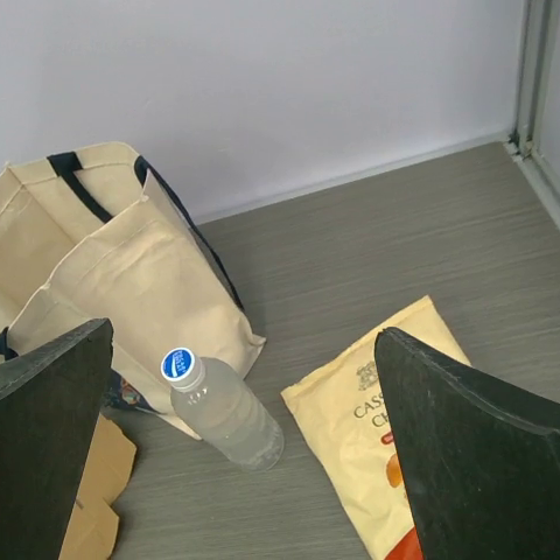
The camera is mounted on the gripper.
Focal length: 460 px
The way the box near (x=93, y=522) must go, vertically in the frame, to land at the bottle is up.
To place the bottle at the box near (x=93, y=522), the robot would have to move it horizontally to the left in the image.
